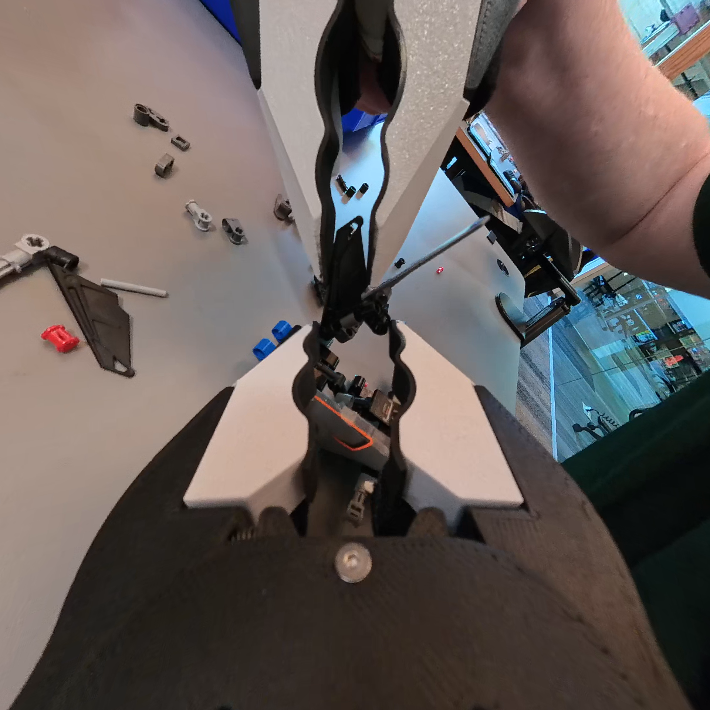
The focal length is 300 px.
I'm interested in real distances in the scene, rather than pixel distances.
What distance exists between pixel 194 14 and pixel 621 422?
173.28 inches

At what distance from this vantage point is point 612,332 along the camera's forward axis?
394.9cm

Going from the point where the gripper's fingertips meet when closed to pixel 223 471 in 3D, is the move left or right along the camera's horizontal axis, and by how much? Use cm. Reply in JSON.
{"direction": "left", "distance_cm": 3.0}

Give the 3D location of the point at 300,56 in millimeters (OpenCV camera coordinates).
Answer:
(-17, -92, 91)

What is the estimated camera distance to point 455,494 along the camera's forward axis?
0.207ft

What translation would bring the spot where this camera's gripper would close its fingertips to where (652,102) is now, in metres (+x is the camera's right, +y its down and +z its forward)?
(0.196, -0.151, 0.045)

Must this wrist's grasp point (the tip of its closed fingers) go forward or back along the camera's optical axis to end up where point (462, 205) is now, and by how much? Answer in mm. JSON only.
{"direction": "forward", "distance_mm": 371}

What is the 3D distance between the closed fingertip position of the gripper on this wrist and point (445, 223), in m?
0.36

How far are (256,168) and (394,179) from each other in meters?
0.18

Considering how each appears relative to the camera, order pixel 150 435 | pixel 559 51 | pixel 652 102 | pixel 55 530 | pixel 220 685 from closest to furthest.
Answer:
pixel 220 685, pixel 55 530, pixel 150 435, pixel 559 51, pixel 652 102

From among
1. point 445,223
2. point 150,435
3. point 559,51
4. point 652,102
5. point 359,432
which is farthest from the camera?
point 445,223

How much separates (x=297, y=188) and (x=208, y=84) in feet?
0.73

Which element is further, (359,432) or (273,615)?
(359,432)

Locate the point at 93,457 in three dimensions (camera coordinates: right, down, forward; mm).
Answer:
(-93, 36, 105)

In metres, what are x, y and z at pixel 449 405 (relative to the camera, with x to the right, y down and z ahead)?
(0.027, 0.014, 0.086)

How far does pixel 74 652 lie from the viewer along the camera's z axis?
43mm

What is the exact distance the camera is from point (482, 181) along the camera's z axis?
1.39 metres

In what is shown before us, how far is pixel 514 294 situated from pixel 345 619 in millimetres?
544

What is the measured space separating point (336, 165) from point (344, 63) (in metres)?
0.05

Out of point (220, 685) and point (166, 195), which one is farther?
point (166, 195)

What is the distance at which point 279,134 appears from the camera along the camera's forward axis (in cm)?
9.9

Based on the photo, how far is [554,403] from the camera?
7.976 ft

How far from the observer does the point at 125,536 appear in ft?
0.18

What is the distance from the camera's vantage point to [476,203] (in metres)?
1.68

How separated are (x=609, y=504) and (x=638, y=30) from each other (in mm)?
6822

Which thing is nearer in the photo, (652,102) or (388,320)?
(388,320)

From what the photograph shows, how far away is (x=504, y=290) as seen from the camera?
46.8 centimetres
